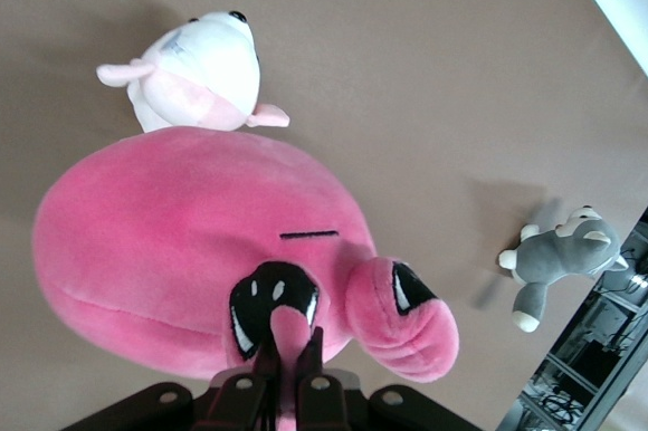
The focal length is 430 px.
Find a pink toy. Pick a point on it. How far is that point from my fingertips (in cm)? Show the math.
Where the fingertips would meet: pixel (292, 367), depth ≈ 16.4 cm
Pink toy: pixel (183, 255), depth ≈ 19.0 cm
Forward = object depth − fingertip depth = 19.0 − 16.4 = 2.6 cm
Right of the fingertips ≈ -4.9 cm
Down from the fingertips ≈ -4.0 cm
Straight-line distance = √(forward² + right² + down²) = √(2.6² + (-4.9)² + (-4.0)²) = 6.8 cm
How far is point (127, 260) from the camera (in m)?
0.189
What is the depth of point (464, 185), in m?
0.767
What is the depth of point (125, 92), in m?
0.475
